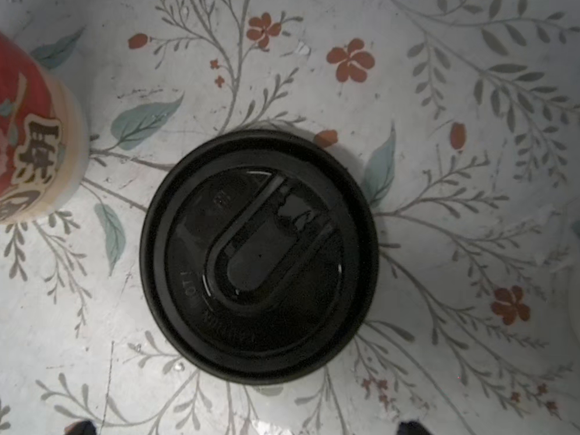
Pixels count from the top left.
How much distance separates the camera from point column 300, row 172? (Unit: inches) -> 5.5 in
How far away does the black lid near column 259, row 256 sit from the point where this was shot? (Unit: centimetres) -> 13.4 cm
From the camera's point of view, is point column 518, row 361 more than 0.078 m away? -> yes
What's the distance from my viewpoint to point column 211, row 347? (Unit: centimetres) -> 13.2 cm
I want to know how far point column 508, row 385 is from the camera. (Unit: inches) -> 6.2 in
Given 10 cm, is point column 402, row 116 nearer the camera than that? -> no
